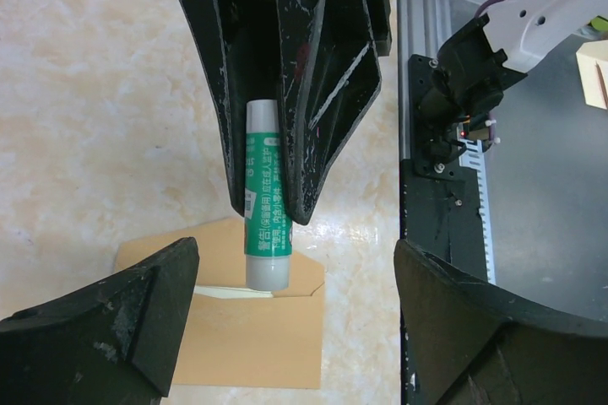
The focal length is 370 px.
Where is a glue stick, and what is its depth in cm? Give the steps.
Pixel: (268, 224)
Opposite edges: (265, 99), (269, 290)
Apparent size = sqrt((269 - 265)**2 + (290 - 99)**2) = 191 px
True size ~ 7.0 cm
Distance = focal length * true size / apparent size = 370 * 7.0 / 191 = 13.6 cm
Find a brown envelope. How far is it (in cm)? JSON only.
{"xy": [251, 346], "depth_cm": 37.2}
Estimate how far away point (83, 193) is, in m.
0.38
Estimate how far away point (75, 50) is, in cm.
42.5
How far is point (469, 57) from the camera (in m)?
0.40
